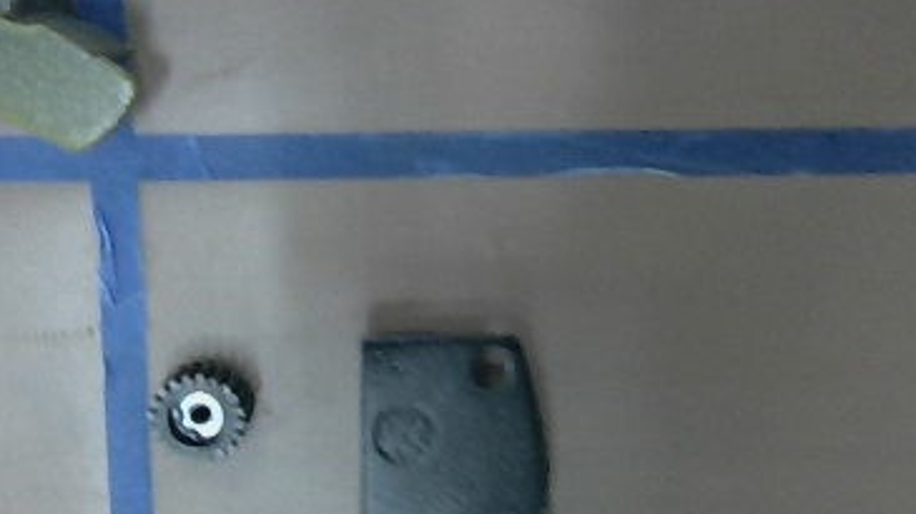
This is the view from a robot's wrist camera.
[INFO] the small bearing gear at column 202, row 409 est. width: 0.8 in
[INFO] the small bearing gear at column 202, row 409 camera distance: 10.2 in
